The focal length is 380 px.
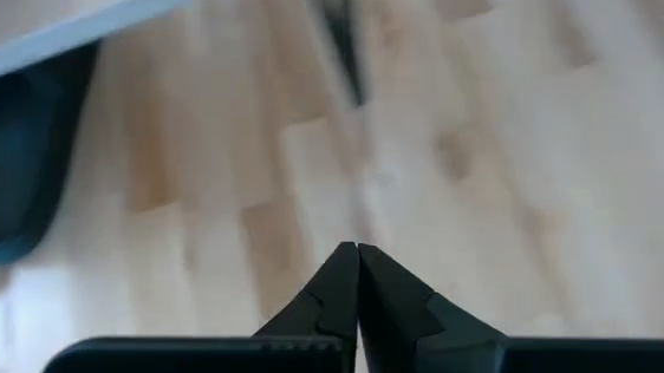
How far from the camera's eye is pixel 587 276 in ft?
0.750

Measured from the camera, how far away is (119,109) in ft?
0.982

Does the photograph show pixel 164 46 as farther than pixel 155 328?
Yes

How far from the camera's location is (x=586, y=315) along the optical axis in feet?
0.732

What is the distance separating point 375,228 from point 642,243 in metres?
0.161

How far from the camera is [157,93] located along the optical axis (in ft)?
0.979

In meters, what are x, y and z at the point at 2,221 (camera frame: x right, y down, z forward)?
(-0.228, 0.024, 0.259)

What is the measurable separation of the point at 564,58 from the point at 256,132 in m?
0.222

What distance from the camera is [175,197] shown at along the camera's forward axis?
10.78 inches

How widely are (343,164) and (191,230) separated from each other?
11.5cm

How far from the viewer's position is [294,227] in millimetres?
258

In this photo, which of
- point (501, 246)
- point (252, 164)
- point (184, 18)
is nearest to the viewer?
point (501, 246)

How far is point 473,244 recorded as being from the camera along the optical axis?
241 millimetres

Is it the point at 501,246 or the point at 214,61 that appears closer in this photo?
the point at 501,246

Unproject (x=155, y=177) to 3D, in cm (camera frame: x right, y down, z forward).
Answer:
(-13.0, -0.7, 28.0)

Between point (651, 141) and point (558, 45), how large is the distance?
0.087m

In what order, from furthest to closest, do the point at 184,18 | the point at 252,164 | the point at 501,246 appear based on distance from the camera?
the point at 184,18 > the point at 252,164 > the point at 501,246

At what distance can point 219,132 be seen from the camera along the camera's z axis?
28.3 cm

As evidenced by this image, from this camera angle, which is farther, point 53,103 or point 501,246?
point 53,103

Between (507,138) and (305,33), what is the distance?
0.548ft

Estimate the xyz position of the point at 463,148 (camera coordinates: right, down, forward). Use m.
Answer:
(0.088, -0.026, 0.258)

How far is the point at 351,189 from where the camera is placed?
10.23 inches

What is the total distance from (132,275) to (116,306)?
23mm
